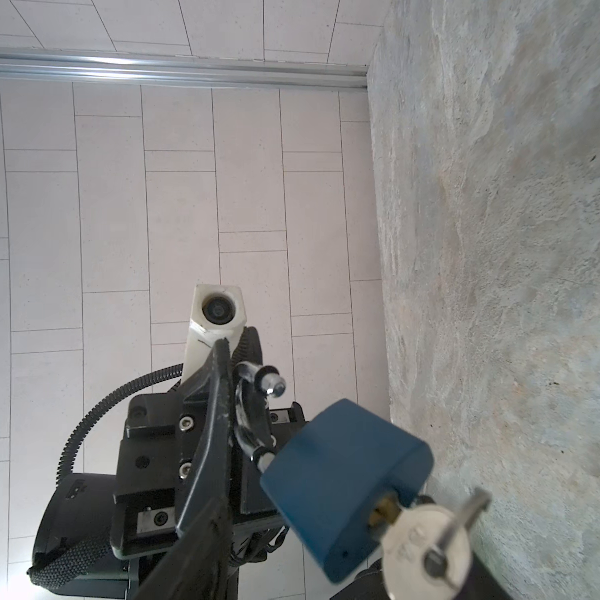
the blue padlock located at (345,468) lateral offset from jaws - Right: 1.0cm.
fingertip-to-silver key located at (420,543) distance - 3.1cm.
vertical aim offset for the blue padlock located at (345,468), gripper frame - Up: 1.2cm.
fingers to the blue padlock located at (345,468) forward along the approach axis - 0.5cm.
